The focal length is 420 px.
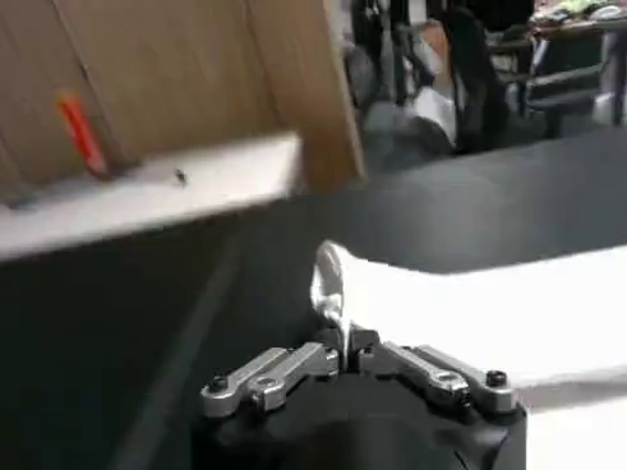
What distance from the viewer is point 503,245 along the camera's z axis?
0.35 meters

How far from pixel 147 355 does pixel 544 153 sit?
1.582 ft

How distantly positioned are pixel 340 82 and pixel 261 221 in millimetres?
546

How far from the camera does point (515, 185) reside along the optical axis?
44.2 cm

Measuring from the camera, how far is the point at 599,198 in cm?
37.5

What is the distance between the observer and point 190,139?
1.36 m

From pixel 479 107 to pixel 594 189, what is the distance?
1333 mm

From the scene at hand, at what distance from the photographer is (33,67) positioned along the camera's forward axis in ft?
4.15

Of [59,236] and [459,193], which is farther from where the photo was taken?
[59,236]

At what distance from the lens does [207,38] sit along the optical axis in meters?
1.25

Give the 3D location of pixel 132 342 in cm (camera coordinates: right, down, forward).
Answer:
(-15.0, 9.0, 35.3)

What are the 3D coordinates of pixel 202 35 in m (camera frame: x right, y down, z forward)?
(-0.325, -0.587, 1.240)

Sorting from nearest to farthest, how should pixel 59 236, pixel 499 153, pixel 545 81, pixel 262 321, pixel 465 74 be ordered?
pixel 262 321 < pixel 499 153 < pixel 59 236 < pixel 465 74 < pixel 545 81

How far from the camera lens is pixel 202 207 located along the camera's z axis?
2.202 feet

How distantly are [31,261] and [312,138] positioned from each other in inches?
28.80

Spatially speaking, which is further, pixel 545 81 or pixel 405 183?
pixel 545 81

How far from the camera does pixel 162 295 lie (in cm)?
41.3

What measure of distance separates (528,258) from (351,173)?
2.555 ft

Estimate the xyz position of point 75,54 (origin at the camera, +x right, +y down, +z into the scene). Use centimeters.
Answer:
(-67.6, -51.5, 121.0)

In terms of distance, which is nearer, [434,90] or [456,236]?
[456,236]

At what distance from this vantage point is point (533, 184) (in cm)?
43.4

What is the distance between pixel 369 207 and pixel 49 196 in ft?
3.04

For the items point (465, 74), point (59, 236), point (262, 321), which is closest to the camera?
point (262, 321)
